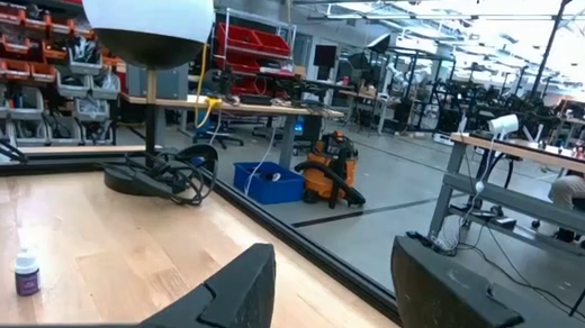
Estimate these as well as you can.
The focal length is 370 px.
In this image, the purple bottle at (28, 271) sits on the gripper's left.
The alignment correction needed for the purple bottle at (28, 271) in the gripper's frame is 26.0 cm to the left and 13.1 cm down.
